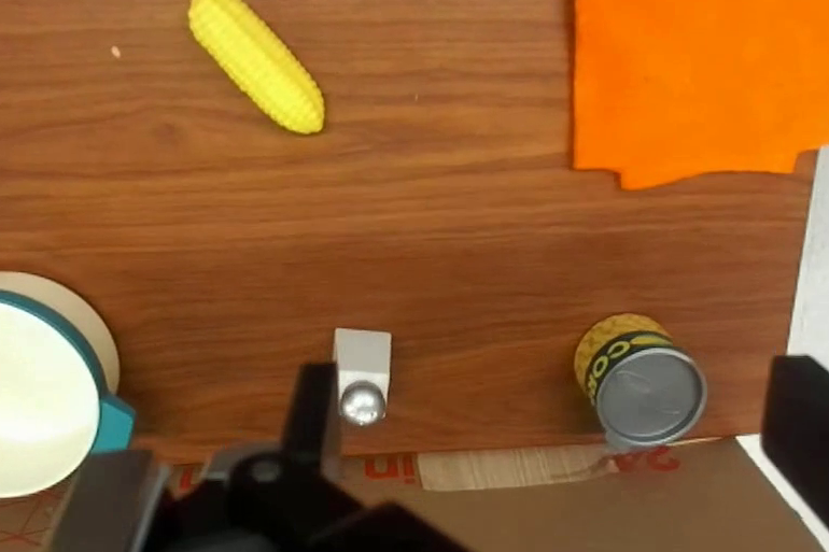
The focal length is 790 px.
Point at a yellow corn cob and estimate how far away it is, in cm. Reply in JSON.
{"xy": [258, 62], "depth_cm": 40.9}
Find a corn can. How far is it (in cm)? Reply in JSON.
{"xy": [649, 396], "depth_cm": 45.8}
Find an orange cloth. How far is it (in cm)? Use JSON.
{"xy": [710, 45], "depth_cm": 43.7}
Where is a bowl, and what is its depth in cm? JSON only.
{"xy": [87, 330], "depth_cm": 45.1}
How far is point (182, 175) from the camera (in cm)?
45.7
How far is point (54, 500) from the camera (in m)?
0.512
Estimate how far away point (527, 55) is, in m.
0.442
